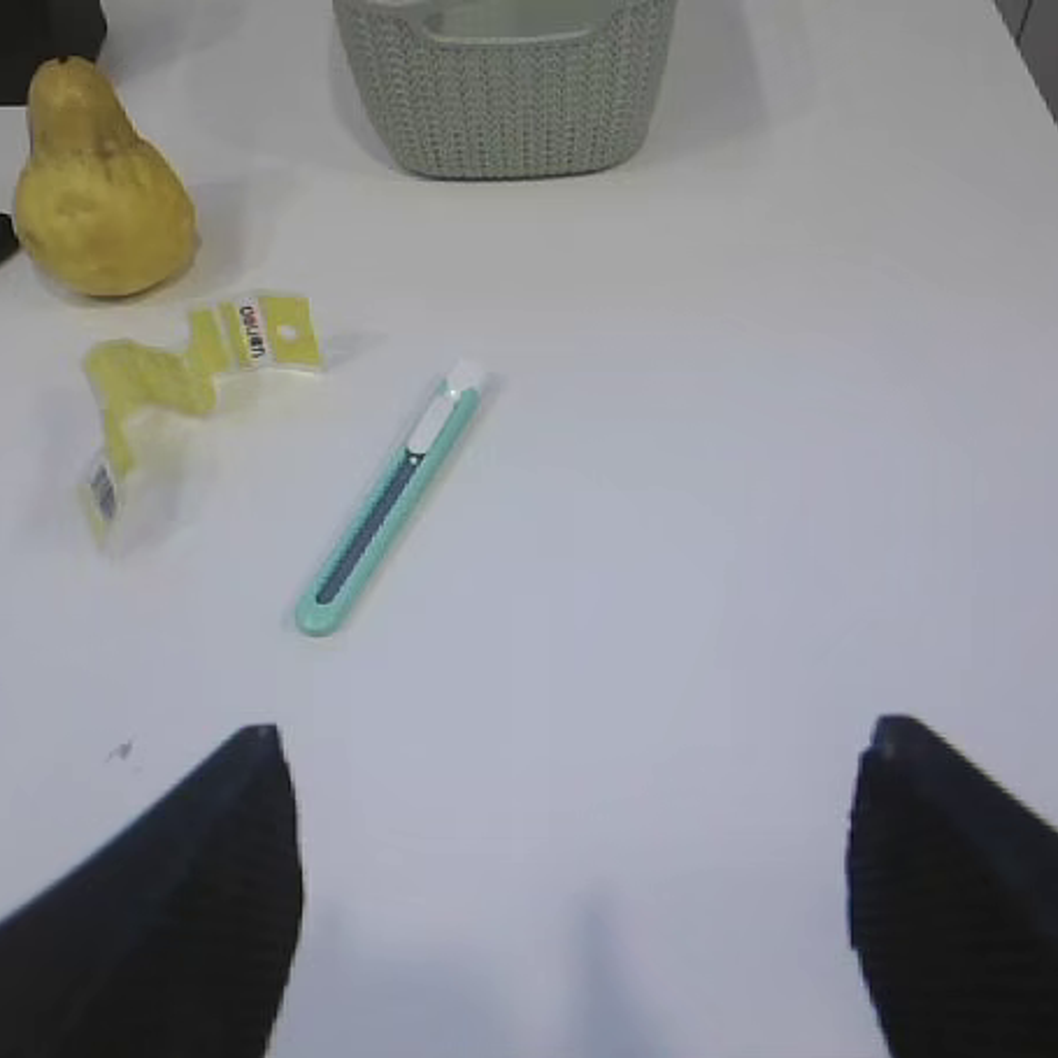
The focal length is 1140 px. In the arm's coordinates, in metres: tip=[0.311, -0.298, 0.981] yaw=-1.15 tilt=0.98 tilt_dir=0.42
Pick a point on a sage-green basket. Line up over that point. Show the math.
Sage-green basket: at (477, 87)
Spot straight below the gripper: (559, 1036)
Gap right in the picture ≈ -0.031 m
Gap up in the picture ≈ 0.361 m
Picture right, in the arm's axes = (cos(yaw), sin(yaw)) = (cos(-1.15), sin(-1.15)) = (0.408, -0.913)
Picture up, in the arm's axes = (-sin(yaw), cos(yaw)) = (0.913, 0.408)
Move = gap right × picture right + gap up × picture up = -0.031 × (0.408, -0.913) + 0.361 × (0.913, 0.408) = (0.317, 0.176) m
Target = tip + move = (0.311, -0.298) + (0.317, 0.176) = (0.628, -0.122) m
Length of the move = √(0.317² + 0.176²) = 0.363 m
Lined up before moving (within 0.02 m)? 0.363 ≥ 0.02, so no
